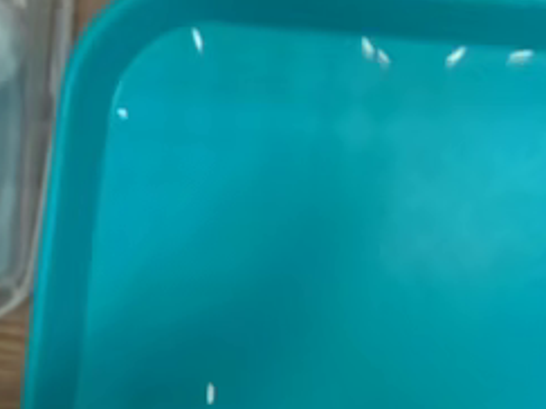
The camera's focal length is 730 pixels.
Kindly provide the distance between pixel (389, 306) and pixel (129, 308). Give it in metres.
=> 0.089
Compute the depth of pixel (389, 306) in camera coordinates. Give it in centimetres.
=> 24.4
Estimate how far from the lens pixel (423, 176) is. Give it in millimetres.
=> 247
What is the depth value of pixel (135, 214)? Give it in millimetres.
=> 253
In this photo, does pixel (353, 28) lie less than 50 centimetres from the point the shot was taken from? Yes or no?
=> Yes
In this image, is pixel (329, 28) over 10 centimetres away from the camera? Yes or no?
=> Yes
